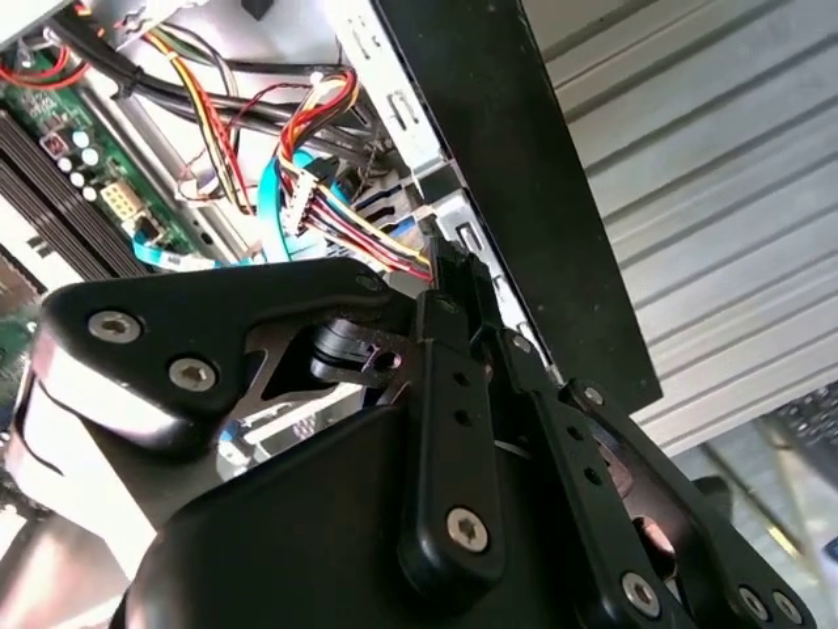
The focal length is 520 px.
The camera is 33.1 centimeters above the table.
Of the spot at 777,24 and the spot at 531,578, the spot at 531,578 is higher.
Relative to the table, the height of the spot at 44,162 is 1.8 centimeters.
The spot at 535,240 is 17.4 centimeters above the table.
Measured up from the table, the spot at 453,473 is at 27.9 centimeters.
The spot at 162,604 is 29.7 centimeters above the table.
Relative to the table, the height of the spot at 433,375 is 25.7 centimeters.
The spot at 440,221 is 16.7 centimeters above the table.
